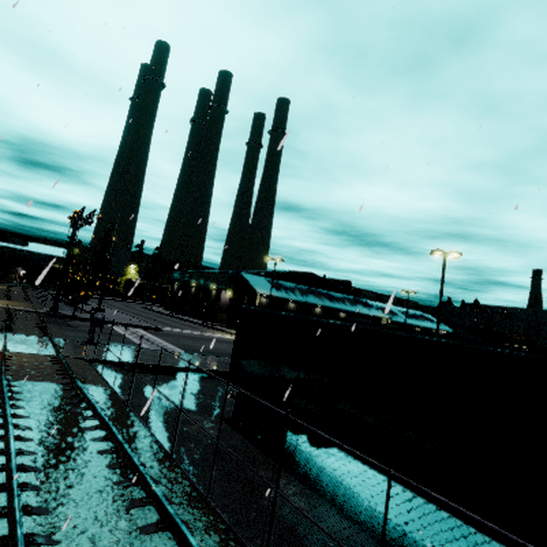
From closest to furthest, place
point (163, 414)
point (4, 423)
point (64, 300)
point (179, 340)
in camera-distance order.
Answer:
point (4, 423) → point (163, 414) → point (179, 340) → point (64, 300)

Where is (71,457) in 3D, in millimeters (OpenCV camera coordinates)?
(-3967, 3578, 8863)

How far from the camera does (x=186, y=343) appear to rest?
3600 centimetres

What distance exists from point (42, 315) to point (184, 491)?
3270 centimetres

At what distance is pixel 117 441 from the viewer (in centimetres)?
983

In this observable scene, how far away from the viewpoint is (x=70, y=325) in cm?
3385

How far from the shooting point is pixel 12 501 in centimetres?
665

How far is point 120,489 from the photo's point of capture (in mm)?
7927

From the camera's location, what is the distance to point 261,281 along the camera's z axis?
61742 mm

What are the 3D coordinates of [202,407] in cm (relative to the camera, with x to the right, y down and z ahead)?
(-268, 494, 1679)

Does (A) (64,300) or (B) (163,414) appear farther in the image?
(A) (64,300)

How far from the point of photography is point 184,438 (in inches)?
465

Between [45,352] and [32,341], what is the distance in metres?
2.87

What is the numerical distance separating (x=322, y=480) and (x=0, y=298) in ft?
145

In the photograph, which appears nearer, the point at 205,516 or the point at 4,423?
the point at 205,516

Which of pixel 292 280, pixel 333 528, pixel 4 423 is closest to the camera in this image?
pixel 333 528

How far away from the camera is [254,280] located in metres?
61.1

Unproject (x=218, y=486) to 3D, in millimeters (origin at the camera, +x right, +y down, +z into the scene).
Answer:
(-1117, 4251, 9216)

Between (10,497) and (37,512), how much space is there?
21.6 inches

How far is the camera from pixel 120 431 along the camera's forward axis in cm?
1082

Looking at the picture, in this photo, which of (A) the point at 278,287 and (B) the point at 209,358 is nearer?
(B) the point at 209,358

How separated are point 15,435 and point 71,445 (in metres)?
1.11

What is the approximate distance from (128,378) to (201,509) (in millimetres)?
11063
